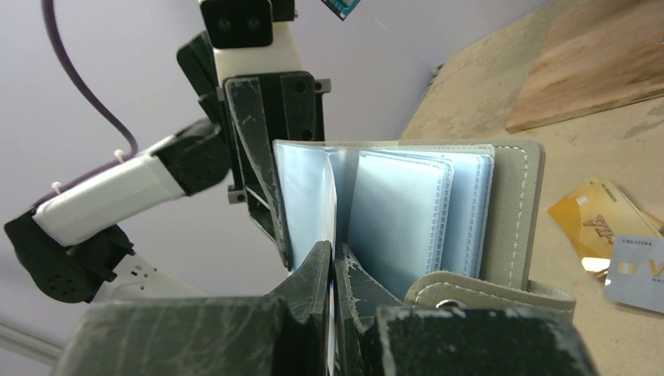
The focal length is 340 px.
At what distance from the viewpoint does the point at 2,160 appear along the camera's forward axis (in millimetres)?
625

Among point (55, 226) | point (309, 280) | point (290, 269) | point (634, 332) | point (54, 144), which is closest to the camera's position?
point (309, 280)

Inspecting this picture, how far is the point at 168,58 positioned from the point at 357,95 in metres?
0.449

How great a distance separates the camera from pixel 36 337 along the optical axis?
651mm

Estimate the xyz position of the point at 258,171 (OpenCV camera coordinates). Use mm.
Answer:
(-50, -13, 212)

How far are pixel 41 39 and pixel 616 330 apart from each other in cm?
95.2

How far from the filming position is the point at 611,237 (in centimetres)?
28.0

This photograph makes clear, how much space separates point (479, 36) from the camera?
778 millimetres

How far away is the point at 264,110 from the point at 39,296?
724 mm

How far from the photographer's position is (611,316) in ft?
0.852

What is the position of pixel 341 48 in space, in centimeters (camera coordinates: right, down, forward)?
(0.9, -37.0, 87.4)

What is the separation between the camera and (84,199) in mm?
350

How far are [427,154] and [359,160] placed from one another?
0.034 m

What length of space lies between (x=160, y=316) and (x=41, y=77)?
2.803 feet

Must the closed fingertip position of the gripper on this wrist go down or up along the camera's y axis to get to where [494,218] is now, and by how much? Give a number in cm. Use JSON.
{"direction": "up", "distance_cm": 1.8}

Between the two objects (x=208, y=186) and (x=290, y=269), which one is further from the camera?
(x=208, y=186)

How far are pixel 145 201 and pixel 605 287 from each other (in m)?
0.424

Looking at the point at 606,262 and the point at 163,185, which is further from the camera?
the point at 163,185

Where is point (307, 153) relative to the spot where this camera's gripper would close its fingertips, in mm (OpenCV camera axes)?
(-13, -45, 16)

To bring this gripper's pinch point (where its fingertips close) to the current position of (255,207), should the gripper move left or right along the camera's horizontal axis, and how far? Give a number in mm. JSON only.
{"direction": "left", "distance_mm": 59}

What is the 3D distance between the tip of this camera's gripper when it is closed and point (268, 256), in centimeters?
70.3

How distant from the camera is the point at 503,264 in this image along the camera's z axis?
10.0 cm

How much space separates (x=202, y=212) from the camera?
2.500 ft

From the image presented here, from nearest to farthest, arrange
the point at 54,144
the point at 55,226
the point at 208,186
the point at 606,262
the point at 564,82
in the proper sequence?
1. the point at 606,262
2. the point at 208,186
3. the point at 55,226
4. the point at 564,82
5. the point at 54,144

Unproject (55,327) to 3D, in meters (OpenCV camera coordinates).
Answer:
(-0.557, 0.265, 0.661)

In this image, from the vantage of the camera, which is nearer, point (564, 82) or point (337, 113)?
point (564, 82)

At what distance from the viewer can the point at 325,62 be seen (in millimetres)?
860
